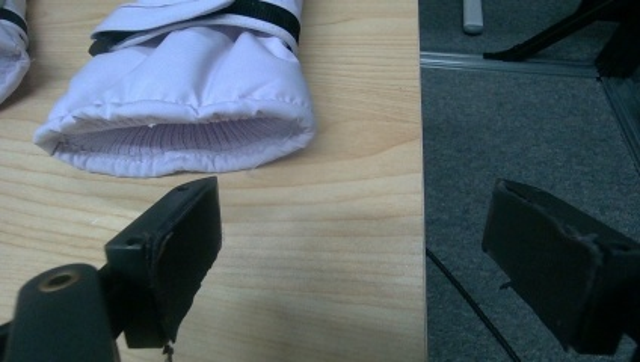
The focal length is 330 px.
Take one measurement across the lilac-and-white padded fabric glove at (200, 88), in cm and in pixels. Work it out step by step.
Real size ≈ 10.0 cm
Opposite edges: (70, 88), (307, 88)
Size in the image = 307 - 70 = 237 px
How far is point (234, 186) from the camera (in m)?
0.140
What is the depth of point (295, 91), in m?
0.133
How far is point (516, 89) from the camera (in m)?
1.093
